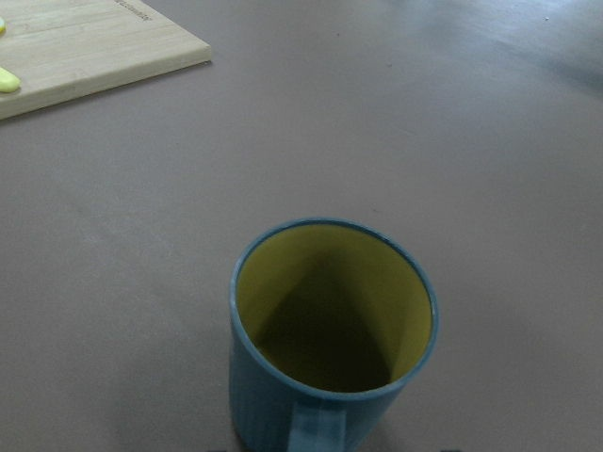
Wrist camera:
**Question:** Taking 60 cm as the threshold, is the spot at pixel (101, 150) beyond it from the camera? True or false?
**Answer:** False.

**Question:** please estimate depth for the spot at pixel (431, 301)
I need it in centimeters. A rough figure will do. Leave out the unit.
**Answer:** 18

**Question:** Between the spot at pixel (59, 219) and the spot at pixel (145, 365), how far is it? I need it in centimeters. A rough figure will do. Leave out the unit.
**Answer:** 13

